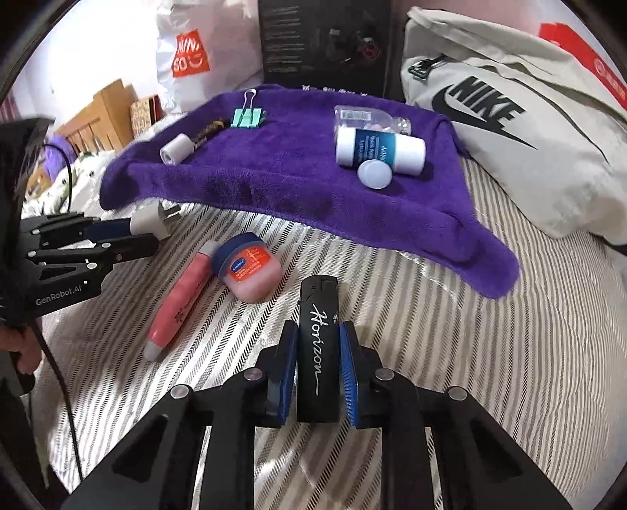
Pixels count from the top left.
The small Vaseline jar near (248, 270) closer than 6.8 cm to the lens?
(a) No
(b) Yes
(a)
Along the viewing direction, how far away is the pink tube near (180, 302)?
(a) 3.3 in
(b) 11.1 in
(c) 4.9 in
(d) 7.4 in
(c)
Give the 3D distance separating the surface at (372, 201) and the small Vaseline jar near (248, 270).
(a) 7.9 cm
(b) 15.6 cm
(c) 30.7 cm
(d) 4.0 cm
(a)
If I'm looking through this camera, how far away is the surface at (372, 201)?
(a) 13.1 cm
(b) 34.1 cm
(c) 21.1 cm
(a)
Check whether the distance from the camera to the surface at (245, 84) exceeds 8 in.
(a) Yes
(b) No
(a)
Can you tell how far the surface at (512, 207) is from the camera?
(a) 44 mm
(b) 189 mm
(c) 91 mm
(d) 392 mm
(b)
